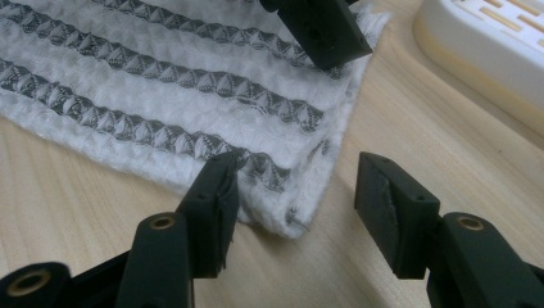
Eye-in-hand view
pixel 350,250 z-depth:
10.4 centimetres
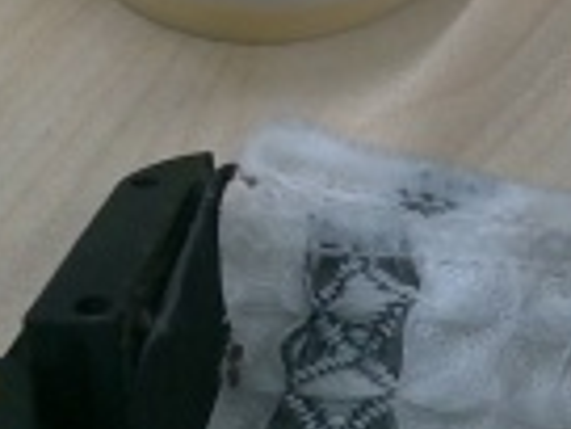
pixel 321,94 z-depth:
12.6 centimetres
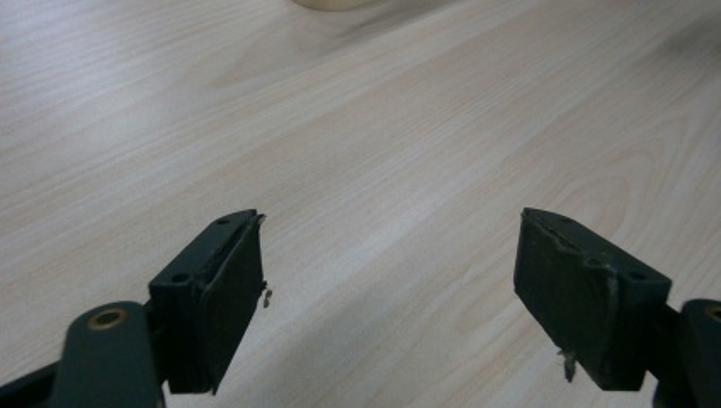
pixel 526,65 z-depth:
24.0 centimetres
